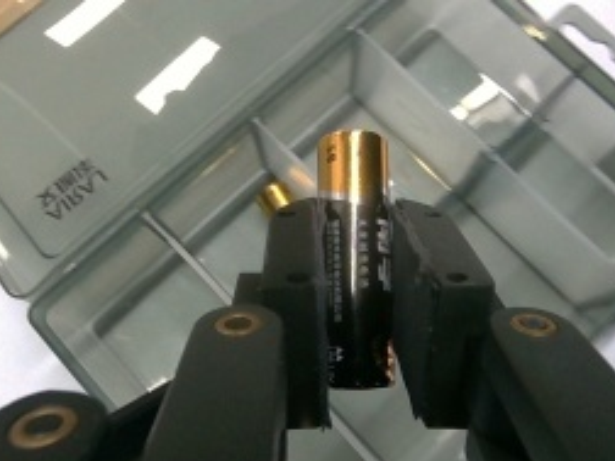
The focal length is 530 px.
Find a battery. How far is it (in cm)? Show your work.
Position in the image: (352, 150)
Endpoints: (351, 130), (360, 386)
Apparent span = √((360 − 351)² + (386 − 130)²) = 256 px
Real span ≈ 5.3 cm
Depth = focal length × real span ÷ apparent span = 530 × 5.3 ÷ 256 = 11.0 cm
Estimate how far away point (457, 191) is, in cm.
20.7
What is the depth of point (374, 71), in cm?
19.2
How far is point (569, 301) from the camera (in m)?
0.203
